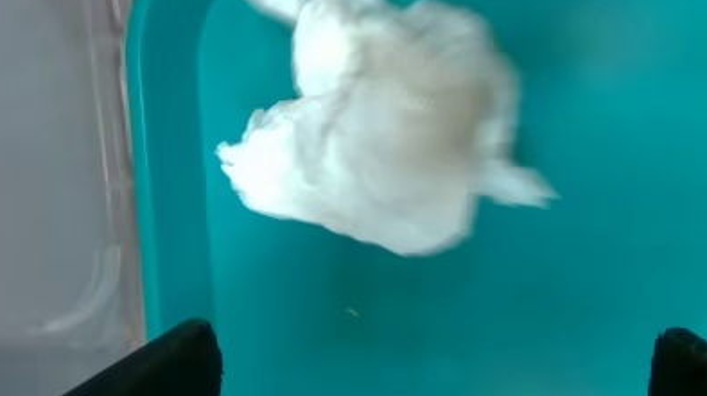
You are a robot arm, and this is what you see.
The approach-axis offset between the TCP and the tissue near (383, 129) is 7.3cm.
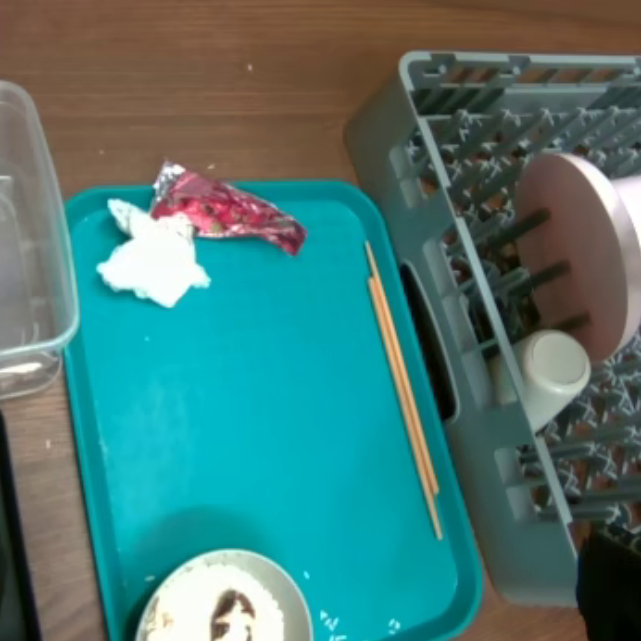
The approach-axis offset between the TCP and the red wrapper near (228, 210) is 43.5cm.
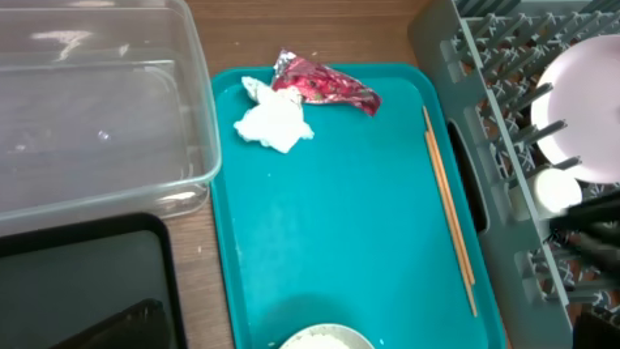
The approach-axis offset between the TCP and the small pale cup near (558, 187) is 35.3cm.
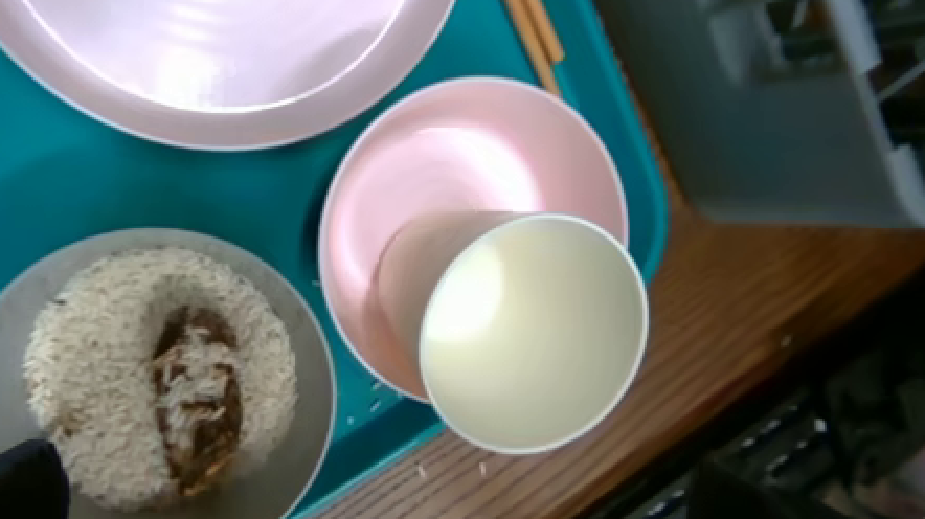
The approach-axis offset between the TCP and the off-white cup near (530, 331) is 13.7cm.
